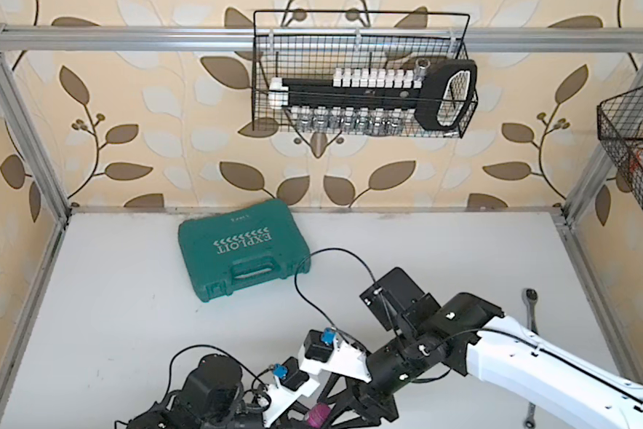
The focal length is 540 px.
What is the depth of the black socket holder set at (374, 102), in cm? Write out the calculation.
Actual size ≈ 11.5 cm
Endpoints: (372, 68), (376, 136)
Apparent size = √((376 − 372)² + (136 − 68)²) = 68 px
Distance from the camera = focal length × actual size ÷ apparent size = 540 × 11.5 ÷ 68 = 91.3 cm
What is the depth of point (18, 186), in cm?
111.8
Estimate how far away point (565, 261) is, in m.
1.142
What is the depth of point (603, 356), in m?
0.990
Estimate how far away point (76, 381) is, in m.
0.971
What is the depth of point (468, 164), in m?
1.171
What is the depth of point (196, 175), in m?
1.198
